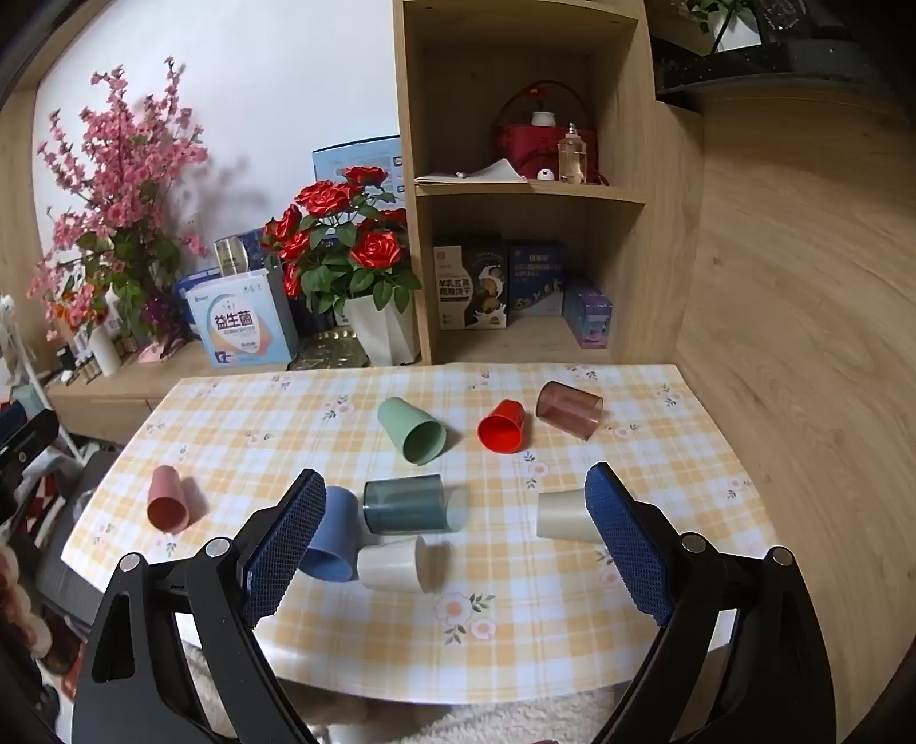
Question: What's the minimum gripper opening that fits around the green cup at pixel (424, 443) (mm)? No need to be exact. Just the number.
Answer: 64

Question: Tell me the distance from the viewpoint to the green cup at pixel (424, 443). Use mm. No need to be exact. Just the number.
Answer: 530

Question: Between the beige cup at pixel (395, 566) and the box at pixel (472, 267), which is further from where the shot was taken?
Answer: box

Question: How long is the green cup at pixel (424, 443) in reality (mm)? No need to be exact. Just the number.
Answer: 118

